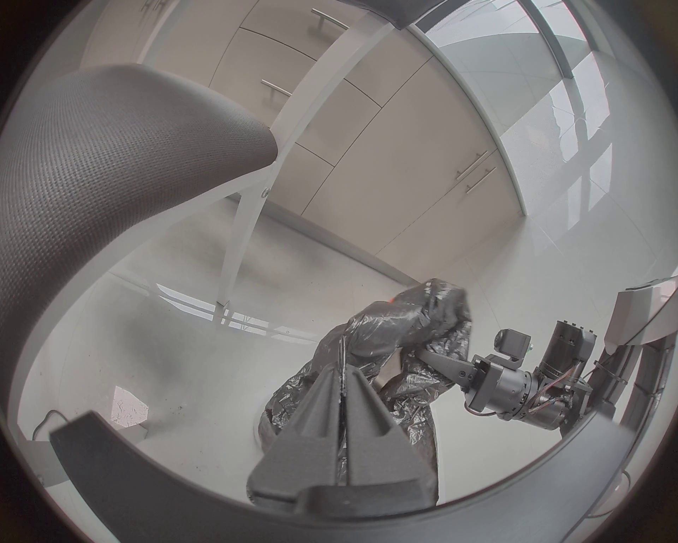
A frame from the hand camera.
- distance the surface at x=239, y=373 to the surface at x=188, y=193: 43.1 cm.
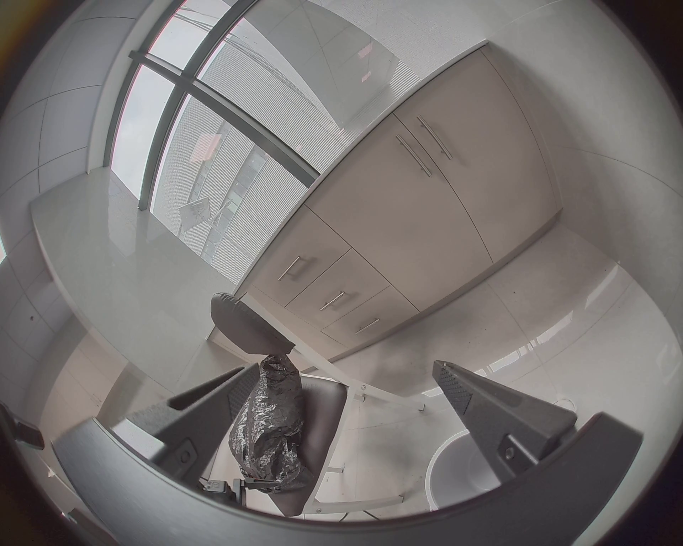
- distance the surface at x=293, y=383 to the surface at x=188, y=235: 157.5 cm.
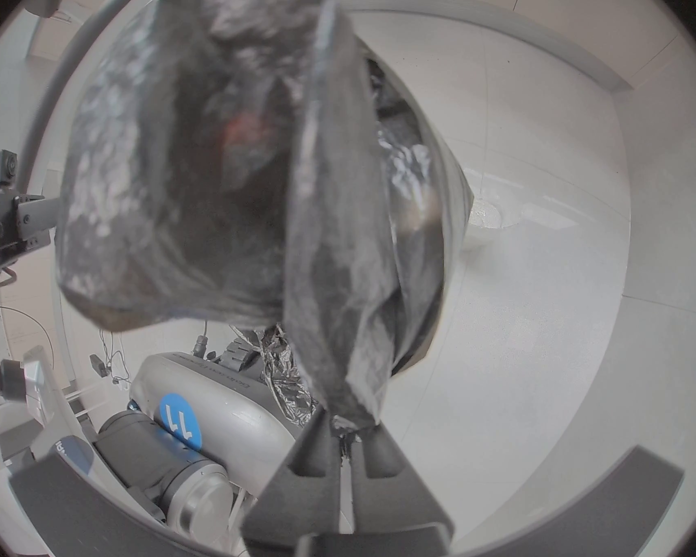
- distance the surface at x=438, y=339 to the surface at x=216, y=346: 54.9 cm.
